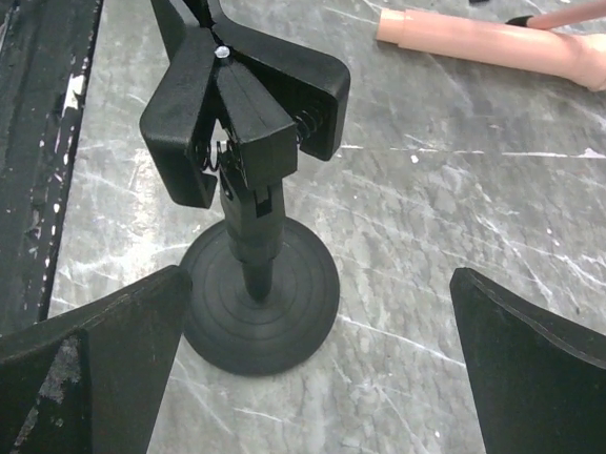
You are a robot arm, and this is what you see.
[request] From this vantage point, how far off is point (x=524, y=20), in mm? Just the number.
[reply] 392
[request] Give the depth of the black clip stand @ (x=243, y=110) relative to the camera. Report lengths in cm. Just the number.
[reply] 10.7
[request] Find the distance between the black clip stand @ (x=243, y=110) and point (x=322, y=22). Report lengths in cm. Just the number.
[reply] 33.2
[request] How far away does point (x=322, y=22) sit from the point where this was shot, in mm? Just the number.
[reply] 400
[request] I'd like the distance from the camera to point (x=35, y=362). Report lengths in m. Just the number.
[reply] 0.080
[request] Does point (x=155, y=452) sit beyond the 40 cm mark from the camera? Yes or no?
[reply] No
